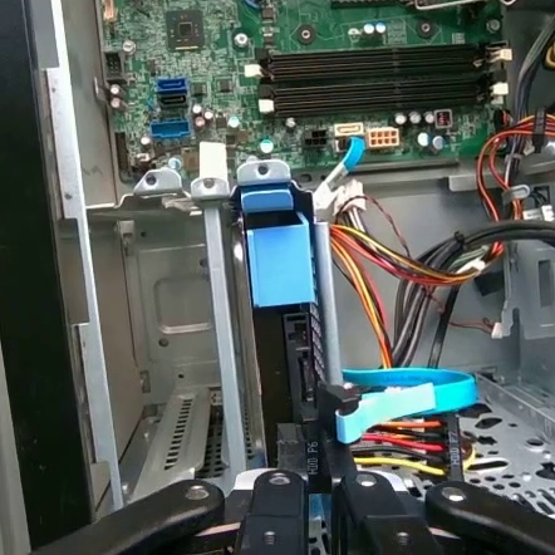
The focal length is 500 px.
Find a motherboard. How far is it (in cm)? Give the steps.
Position in the image: (279, 55)
Opposite edges: (104, 66), (497, 50)
Span in pixels = √((497 − 104)² + (66 − 50)²) = 393 px
Real span ≈ 23.7 cm
Distance = focal length × real span ÷ span in pixels = 500 × 23.7 ÷ 393 = 30.2 cm
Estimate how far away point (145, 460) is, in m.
0.248
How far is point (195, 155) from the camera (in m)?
0.302
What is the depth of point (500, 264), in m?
0.333
